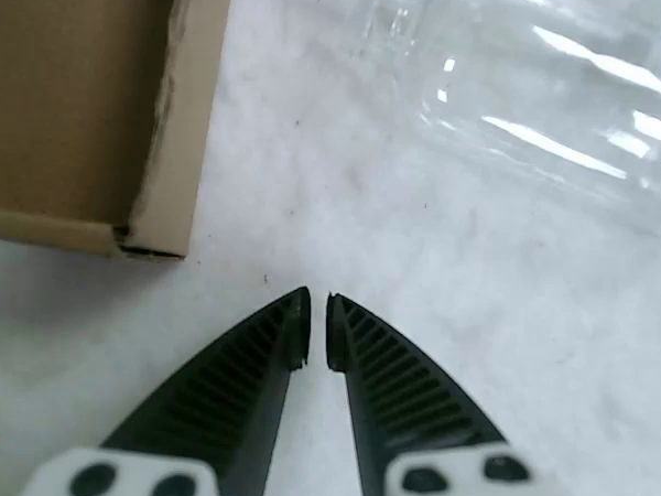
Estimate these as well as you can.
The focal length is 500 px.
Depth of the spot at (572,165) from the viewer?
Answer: The range from the camera to the spot at (572,165) is 17.9 cm.
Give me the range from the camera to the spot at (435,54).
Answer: Measured from the camera, the spot at (435,54) is 17.3 cm away.
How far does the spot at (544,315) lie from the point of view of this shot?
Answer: Looking through the camera, the spot at (544,315) is about 17.7 cm away.
